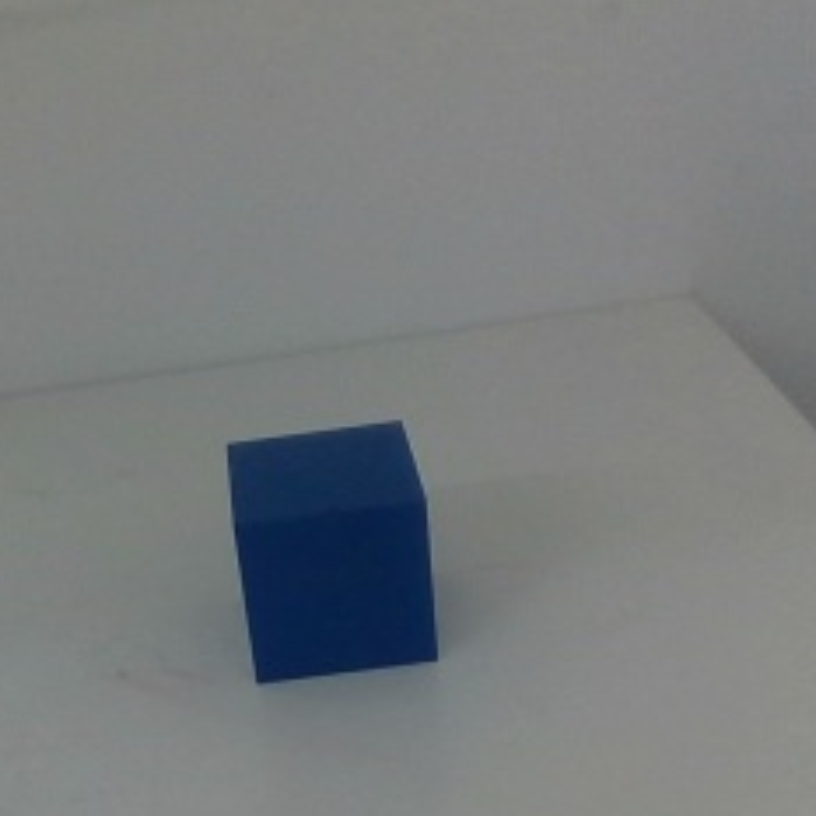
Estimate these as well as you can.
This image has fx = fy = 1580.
Operator: Can you estimate how wide the blue cube actually is?
Robot: That'd be about 4.9 centimetres.
Operator: From the camera, how far is the blue cube?
Robot: It's roughly 41.5 centimetres from the lens.
